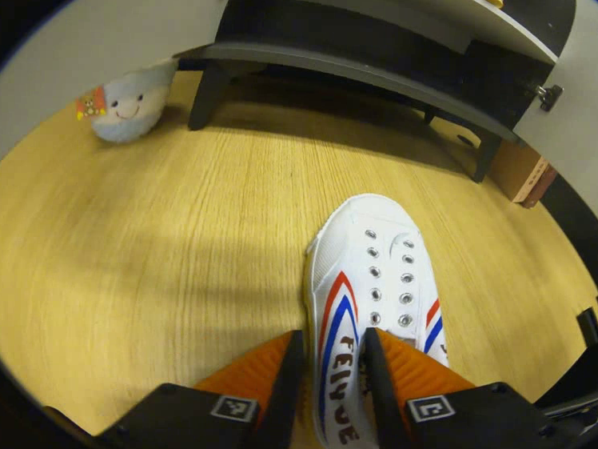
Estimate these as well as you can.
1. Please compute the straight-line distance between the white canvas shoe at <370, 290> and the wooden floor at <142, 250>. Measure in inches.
7.0 in
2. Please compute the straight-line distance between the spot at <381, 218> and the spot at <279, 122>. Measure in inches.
9.6 in
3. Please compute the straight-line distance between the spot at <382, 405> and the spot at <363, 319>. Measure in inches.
3.0 in
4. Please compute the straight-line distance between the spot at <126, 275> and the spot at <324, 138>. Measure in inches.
12.3 in
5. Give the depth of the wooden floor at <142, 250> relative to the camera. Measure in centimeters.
17.9 cm
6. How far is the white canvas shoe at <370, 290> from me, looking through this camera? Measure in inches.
6.2 in
